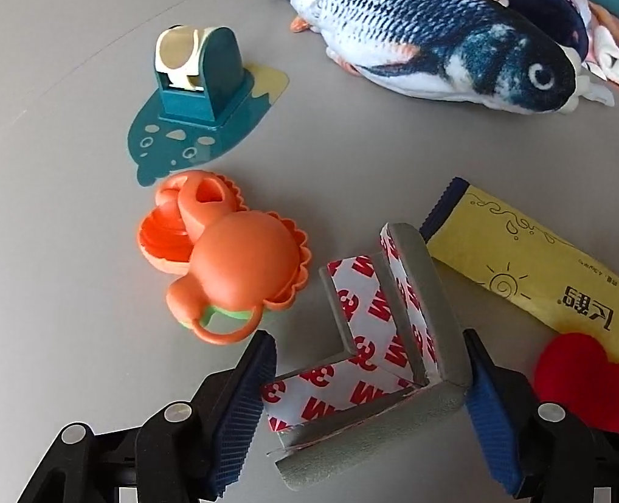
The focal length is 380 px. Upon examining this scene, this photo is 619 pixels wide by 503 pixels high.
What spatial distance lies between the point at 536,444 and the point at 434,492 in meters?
0.06

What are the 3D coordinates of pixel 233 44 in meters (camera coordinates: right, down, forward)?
(-0.044, -0.108, 0.174)

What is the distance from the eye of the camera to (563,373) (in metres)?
0.10

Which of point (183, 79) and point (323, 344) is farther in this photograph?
point (183, 79)

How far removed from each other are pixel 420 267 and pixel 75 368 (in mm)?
138

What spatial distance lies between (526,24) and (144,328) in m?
0.22

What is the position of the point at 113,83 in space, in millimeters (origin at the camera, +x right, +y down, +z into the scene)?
(-142, -116, 220)

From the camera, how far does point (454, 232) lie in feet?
0.47

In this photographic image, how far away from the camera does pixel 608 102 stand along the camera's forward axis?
0.602ft

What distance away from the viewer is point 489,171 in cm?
16.9

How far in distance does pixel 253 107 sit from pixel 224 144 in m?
0.03

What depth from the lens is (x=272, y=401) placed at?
103mm

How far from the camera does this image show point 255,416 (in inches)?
3.87

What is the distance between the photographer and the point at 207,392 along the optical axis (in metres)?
0.09

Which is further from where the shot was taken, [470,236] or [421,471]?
[470,236]

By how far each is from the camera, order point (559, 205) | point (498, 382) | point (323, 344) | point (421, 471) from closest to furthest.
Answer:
point (498, 382), point (421, 471), point (323, 344), point (559, 205)

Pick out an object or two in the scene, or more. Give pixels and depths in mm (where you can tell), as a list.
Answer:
- orange plastic toy (226, 263): 116 mm
- plush fish (427, 26): 148 mm
- teal tape dispenser (199, 78): 165 mm
- grey foam corner guard (384, 373): 104 mm
- grey table (31, 294)

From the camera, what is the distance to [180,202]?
0.13 meters
